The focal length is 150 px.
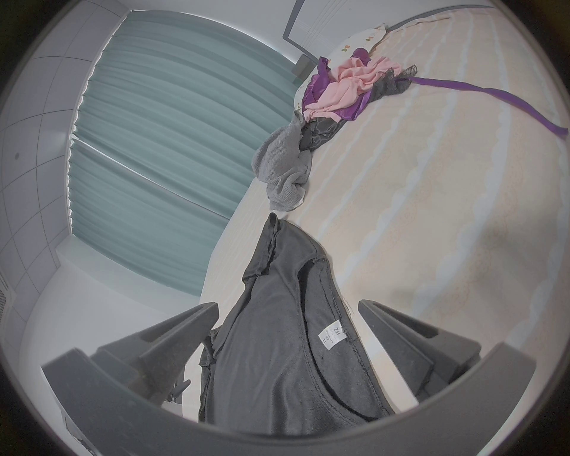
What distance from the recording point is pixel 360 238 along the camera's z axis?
162 mm

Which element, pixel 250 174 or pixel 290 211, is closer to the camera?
pixel 290 211

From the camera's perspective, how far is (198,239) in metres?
1.753

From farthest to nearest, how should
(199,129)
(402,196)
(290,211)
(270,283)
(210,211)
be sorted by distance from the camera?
(210,211) > (199,129) > (290,211) > (270,283) > (402,196)

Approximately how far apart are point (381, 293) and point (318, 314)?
76mm

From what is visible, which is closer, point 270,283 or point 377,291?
point 377,291

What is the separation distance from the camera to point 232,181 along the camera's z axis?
58.77 inches

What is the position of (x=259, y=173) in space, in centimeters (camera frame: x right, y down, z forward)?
(-6.5, -14.3, 38.3)

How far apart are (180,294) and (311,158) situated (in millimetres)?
2792

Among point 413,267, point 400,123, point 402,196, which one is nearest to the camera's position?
point 413,267

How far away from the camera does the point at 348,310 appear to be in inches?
5.32

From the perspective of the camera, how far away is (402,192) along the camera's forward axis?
13.5 centimetres

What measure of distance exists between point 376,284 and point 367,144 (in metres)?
0.212

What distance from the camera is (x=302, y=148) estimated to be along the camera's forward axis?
388mm

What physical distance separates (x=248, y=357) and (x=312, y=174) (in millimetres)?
391

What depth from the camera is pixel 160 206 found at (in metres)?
1.433

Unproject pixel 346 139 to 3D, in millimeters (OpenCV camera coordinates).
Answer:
(125, -181, 274)

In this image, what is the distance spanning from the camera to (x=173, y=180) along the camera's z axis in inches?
52.80

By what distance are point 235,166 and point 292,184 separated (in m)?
1.336

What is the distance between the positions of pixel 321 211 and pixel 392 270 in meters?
0.148

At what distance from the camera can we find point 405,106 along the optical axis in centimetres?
16.1

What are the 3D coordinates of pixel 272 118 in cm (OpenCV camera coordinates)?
(-11.1, -102.6, 125.5)

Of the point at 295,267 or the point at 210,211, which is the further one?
the point at 210,211
